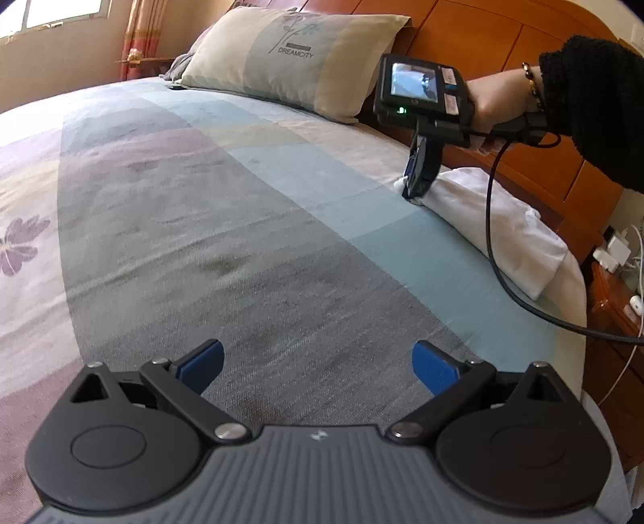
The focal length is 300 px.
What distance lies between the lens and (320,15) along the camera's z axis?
60.6 centimetres

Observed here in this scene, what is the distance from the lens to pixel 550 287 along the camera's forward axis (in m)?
0.318

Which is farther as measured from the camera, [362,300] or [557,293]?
[557,293]

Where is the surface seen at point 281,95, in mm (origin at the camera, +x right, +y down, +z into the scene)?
(-100, -463, 693)

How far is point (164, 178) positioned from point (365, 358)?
0.939 ft

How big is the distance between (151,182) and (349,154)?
1.102 ft

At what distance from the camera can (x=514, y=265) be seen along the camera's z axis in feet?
0.975

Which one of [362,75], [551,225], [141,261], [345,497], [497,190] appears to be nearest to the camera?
[345,497]

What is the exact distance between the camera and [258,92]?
0.711 meters

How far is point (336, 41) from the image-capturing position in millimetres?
578

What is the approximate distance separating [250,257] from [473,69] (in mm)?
709

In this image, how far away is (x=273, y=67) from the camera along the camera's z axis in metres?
0.649

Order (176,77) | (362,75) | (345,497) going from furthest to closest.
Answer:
(176,77) → (362,75) → (345,497)

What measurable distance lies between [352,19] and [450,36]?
0.849 ft

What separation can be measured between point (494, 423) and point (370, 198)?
34.4 centimetres

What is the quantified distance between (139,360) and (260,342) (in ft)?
0.249

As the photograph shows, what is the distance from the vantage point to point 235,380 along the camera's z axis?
154mm

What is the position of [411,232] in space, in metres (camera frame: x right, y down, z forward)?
(0.107, -0.042, 0.331)

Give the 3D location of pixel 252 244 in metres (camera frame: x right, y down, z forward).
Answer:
(-0.056, -0.021, 0.247)

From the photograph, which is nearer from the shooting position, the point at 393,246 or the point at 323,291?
the point at 323,291

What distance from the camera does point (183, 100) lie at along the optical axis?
0.615 metres

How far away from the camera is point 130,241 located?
0.215 m

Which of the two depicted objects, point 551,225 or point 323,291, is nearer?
point 323,291
